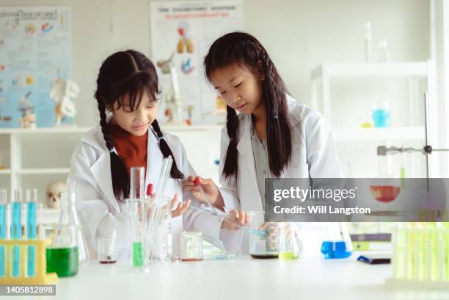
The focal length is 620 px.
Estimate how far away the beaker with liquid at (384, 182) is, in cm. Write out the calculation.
Edges: (393, 155), (382, 202)
Actual size: about 19.8 cm
Apparent size = sqrt((393 - 382)^2 + (202 - 155)^2) = 48 px
Depth = focal length * actual size / apparent size = 620 * 19.8 / 48 = 255.8 cm
